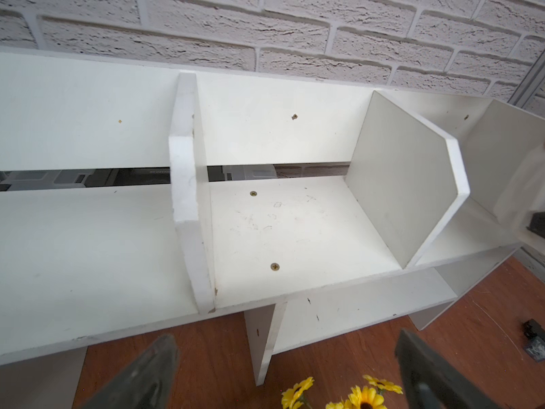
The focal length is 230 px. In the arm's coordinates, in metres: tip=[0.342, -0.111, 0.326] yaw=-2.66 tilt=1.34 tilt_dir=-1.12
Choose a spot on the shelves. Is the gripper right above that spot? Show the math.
Shelves: pixel (285, 229)
Spot straight below the gripper: (274, 386)
Error right in the picture ≈ 0.004 m
Error up in the picture ≈ 0.123 m
Picture right, in the arm's axes = (cos(yaw), sin(yaw)) = (cos(-2.66), sin(-2.66)) = (-0.886, -0.463)
Picture up, in the arm's axes = (-sin(yaw), cos(yaw)) = (0.463, -0.886)
Move = error right × picture right + error up × picture up = 0.004 × (-0.886, -0.463) + 0.123 × (0.463, -0.886) = (0.053, -0.111) m
New position = tip + move = (0.342, -0.111) + (0.053, -0.111) = (0.395, -0.222) m
Length of the move = √(0.053² + (-0.111)²) = 0.123 m
Lined up (within 0.02 m)? 0.123 ≥ 0.02, so no
